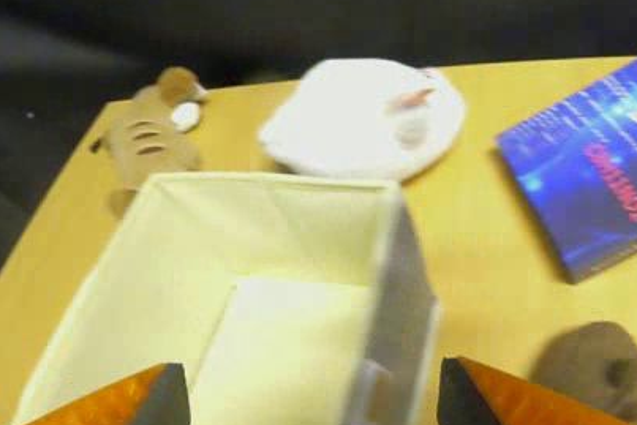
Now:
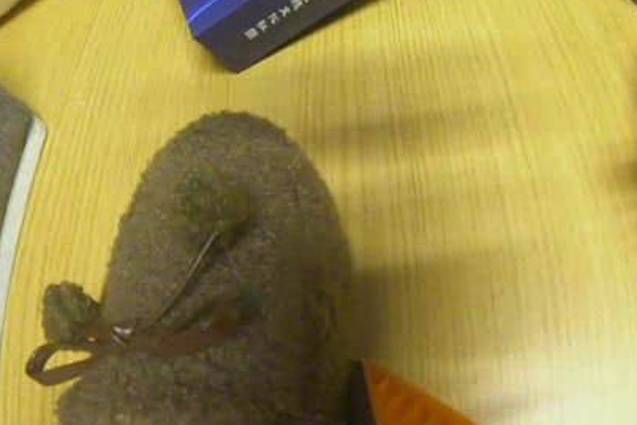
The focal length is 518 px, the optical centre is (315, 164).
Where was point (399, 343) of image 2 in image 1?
out of view
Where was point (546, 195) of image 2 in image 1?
out of view
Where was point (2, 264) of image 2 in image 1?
[422, 392]
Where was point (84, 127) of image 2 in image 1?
[473, 306]
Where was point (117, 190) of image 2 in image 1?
[508, 351]
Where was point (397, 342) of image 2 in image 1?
out of view
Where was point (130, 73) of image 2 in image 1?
[500, 272]
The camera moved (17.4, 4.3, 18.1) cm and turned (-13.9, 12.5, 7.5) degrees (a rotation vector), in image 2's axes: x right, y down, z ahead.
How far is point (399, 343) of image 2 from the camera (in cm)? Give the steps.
In image 1: out of view, so can't triangulate
Depth ≈ 16.9 cm
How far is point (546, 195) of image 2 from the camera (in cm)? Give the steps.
In image 1: out of view, so can't triangulate
Depth ≈ 18.7 cm
